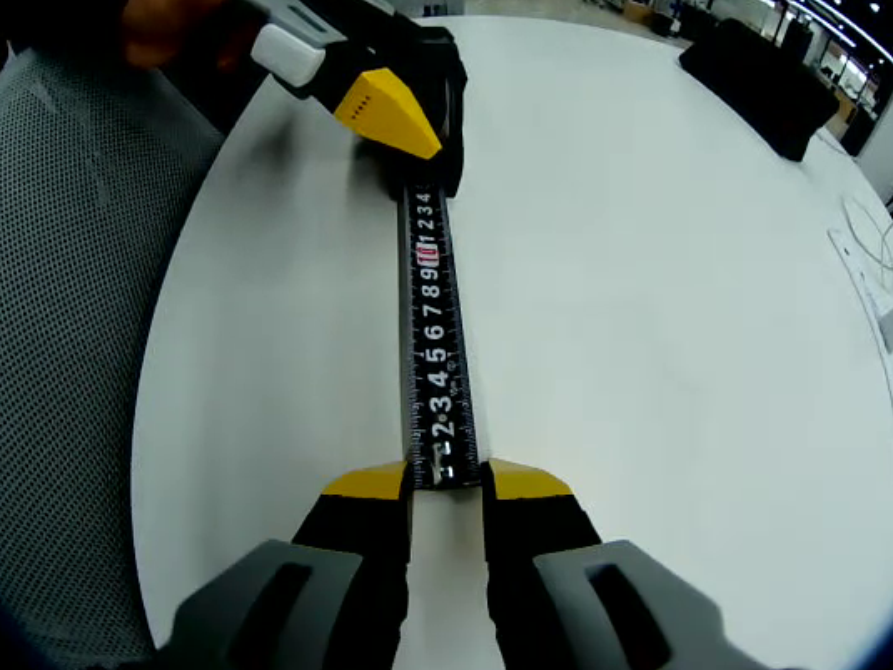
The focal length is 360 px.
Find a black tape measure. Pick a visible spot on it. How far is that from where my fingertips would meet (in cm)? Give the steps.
Where the fingertips would meet: at (447, 459), depth ≈ 12.5 cm
Black tape measure: at (443, 450), depth ≈ 11.5 cm
Ahead = object depth - fingertip depth = 11.5 - 12.5 = -1.0 cm
Right of the fingertips ≈ -0.2 cm
Down from the fingertips ≈ -0.9 cm
Total distance = sqrt(ahead^2 + right^2 + down^2) = sqrt((-1.0)^2 + (-0.2)^2 + (-0.9)^2) = 1.4 cm
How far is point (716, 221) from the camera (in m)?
0.187
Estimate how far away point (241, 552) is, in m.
0.103
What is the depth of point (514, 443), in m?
0.129
